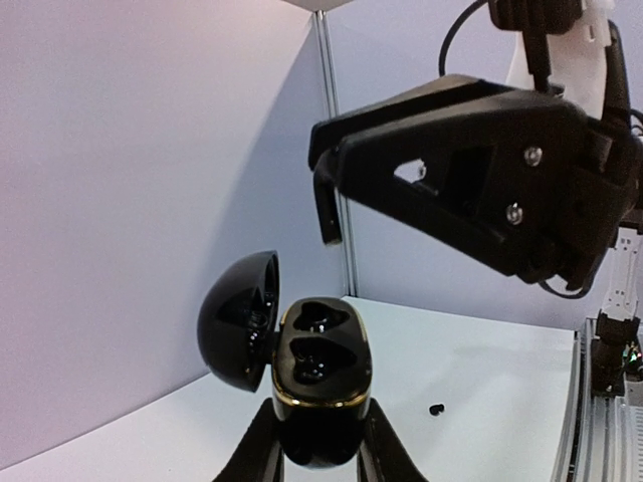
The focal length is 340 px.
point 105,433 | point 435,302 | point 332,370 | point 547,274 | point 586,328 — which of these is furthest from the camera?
point 435,302

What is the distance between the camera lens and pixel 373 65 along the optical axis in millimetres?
900

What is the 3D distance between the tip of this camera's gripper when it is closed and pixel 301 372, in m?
0.027

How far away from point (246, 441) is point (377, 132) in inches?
3.31

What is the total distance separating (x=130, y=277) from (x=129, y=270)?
1.4cm

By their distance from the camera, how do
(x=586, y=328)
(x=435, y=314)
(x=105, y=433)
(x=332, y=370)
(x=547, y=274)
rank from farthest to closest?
(x=435, y=314)
(x=586, y=328)
(x=105, y=433)
(x=547, y=274)
(x=332, y=370)

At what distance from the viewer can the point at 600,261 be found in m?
0.092

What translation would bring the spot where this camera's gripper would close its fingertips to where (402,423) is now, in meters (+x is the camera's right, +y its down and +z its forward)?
(0.141, 0.262, 0.414)

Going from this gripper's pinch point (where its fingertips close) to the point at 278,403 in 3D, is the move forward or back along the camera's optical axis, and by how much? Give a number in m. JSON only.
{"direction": "back", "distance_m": 0.022}

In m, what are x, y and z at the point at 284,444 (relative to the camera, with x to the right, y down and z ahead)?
(-0.008, 0.051, 0.073)

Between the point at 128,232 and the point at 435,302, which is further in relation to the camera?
the point at 435,302

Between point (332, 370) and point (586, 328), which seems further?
point (586, 328)

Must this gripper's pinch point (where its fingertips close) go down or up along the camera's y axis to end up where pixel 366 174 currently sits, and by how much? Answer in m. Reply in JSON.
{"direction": "up", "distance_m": 0.069}

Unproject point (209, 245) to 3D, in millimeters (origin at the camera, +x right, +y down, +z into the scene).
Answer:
(-239, 20, 727)

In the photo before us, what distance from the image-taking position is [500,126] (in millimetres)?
83

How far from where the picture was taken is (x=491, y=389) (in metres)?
0.539

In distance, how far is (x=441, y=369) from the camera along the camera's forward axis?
0.637 metres

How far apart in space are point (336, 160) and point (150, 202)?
0.624 m

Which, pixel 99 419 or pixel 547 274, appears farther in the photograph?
pixel 99 419

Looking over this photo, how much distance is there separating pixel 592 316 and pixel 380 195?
35.60 inches

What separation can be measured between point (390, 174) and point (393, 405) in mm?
578

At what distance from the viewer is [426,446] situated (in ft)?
1.456

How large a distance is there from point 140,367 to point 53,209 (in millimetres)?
351

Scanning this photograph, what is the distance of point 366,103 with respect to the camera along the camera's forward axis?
95.1cm

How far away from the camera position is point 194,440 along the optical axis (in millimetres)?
502

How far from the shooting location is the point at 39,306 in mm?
448

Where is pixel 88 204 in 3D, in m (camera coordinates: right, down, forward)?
(-0.411, -0.057, 0.518)
